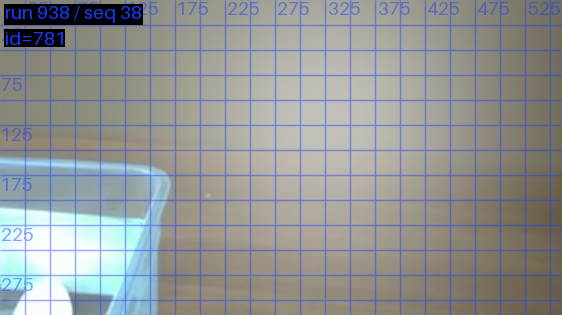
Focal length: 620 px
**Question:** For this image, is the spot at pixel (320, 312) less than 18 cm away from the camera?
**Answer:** nope

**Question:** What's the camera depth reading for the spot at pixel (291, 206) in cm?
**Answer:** 53.1 cm

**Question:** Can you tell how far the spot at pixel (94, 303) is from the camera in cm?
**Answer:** 38.4 cm

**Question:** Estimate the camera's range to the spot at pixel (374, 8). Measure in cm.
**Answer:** 56.8 cm

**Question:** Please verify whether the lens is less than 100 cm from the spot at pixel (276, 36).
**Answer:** yep

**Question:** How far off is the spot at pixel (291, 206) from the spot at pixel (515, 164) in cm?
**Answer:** 25.7 cm

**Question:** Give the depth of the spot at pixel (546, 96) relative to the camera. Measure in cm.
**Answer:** 59.8 cm

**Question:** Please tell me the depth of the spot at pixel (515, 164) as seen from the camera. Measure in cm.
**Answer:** 63.2 cm

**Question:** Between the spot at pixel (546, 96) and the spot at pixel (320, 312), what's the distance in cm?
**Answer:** 34.6 cm

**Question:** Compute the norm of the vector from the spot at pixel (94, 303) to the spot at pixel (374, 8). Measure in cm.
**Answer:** 35.6 cm

